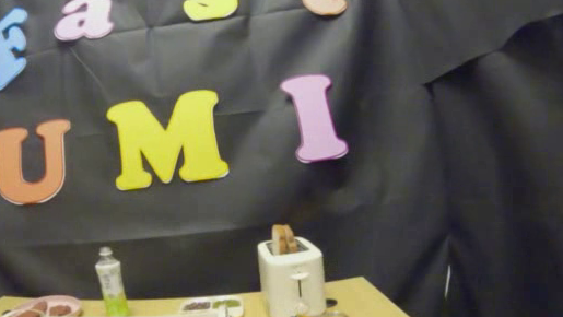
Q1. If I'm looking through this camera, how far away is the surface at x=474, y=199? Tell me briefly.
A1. About 95.2 centimetres from the camera.

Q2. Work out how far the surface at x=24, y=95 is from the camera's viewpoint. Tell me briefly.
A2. 94.9 centimetres or so.

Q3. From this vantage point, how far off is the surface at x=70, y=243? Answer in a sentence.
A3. I'd say 91.0 centimetres.

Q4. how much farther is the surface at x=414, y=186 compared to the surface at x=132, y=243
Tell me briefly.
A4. 17.1 centimetres, approximately.

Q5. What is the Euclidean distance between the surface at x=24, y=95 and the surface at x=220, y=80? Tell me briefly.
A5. Around 68.0 centimetres.

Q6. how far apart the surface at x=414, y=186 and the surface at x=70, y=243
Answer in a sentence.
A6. The distance is about 113.0 centimetres.

